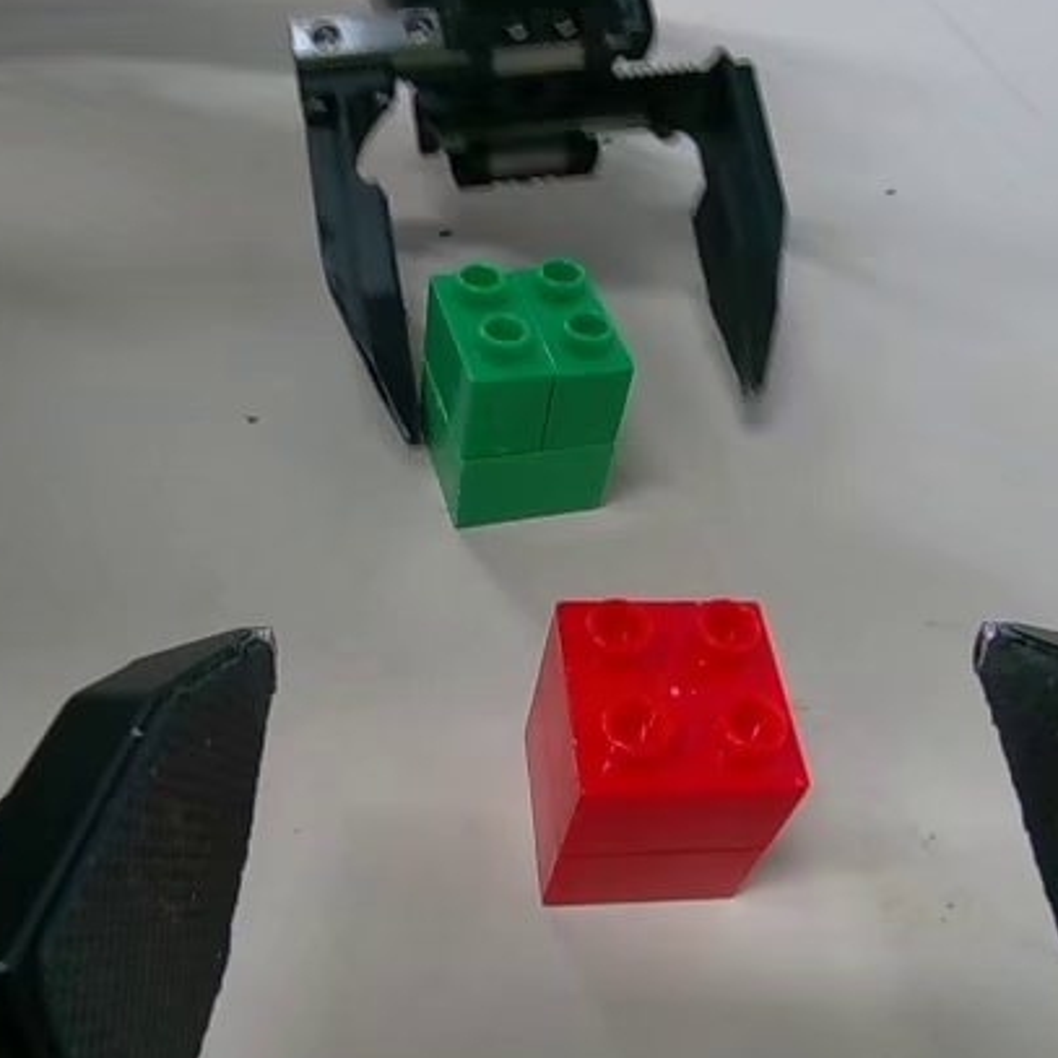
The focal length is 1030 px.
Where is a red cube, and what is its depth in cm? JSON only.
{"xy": [661, 744], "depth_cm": 13.0}
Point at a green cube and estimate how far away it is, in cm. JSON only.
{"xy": [531, 388], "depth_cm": 17.9}
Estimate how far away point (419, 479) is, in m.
0.207
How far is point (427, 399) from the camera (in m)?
0.206
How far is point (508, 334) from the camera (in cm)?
18.3
